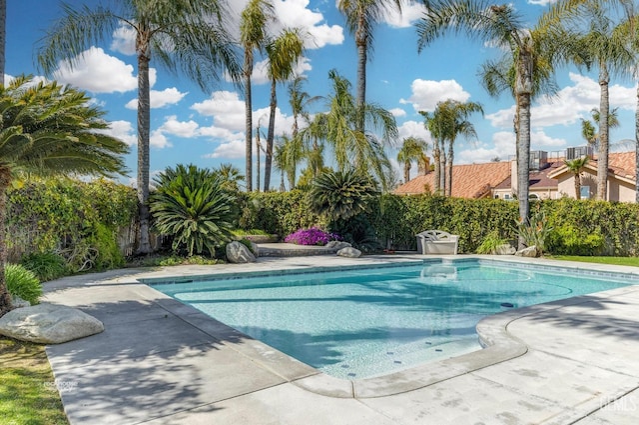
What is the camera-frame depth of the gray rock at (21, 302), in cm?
521.9
